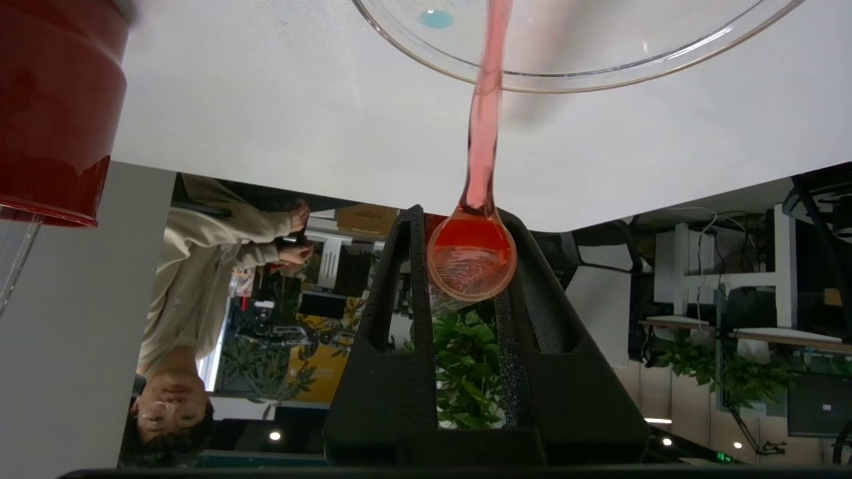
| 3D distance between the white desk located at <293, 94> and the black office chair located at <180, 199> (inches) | 40 |
